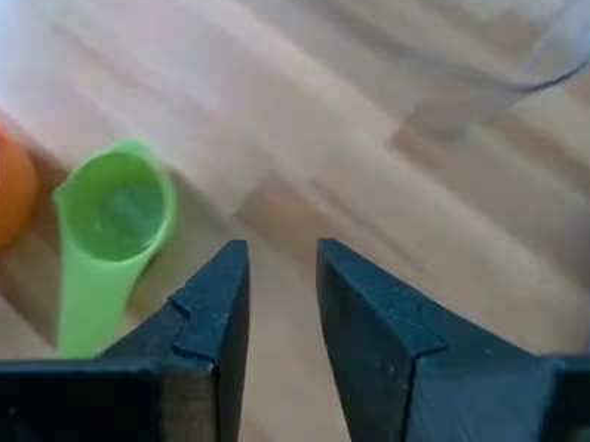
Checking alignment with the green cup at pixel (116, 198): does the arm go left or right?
Left

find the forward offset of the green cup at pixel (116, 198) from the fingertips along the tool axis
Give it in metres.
About 0.180m

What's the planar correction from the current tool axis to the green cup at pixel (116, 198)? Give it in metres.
Left 0.089m, down 0.062m

